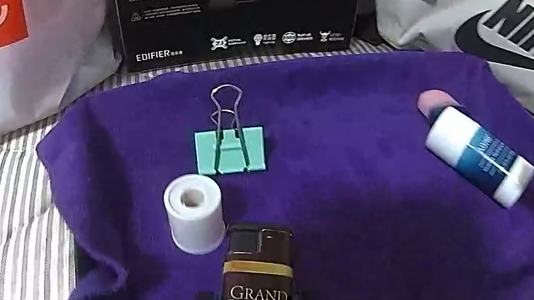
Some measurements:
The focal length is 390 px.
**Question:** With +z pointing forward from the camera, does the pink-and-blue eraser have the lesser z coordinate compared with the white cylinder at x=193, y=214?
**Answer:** no

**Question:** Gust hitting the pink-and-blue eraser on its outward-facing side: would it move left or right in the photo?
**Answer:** left

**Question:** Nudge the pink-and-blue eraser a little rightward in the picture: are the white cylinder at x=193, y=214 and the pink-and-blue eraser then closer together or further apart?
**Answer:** further apart

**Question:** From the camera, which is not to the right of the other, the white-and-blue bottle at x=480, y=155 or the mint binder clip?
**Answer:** the mint binder clip

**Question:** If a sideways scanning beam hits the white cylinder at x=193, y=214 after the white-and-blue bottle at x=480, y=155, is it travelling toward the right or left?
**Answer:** left

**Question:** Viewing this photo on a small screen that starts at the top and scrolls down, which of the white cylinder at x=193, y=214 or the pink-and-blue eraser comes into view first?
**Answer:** the pink-and-blue eraser

